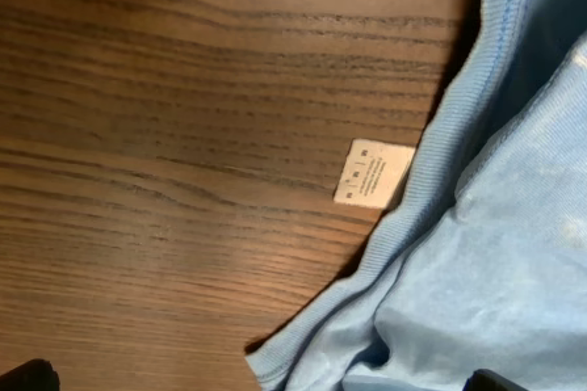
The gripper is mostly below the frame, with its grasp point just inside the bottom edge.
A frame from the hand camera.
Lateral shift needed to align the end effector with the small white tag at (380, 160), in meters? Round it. 0.04 right
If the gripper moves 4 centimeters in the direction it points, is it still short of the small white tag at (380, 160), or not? Yes.
